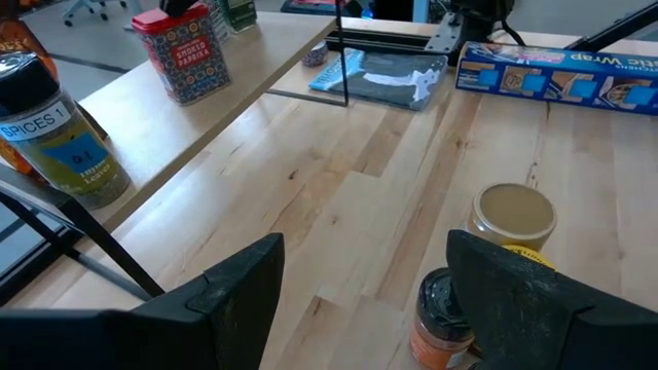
(1) If only the left half of the picture were blacked out, would the black lid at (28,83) be mostly blacked out too?
a: no
b: yes
Solution: b
(2) Which half of the photo could be discarded by mistake without losing the dark-lidded jar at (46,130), right or left?
a: right
b: left
Solution: a
(3) If x were measured rightward from the left edge, which of the black lid and the image centre would have the higher x, the centre or the object?
a: the object
b: the centre
Solution: b
(4) If the dark-lidded jar were knocked straight sideways toward the farther of the photo's left and right edges, which edge would it head for, right or left?
a: left
b: right
Solution: b
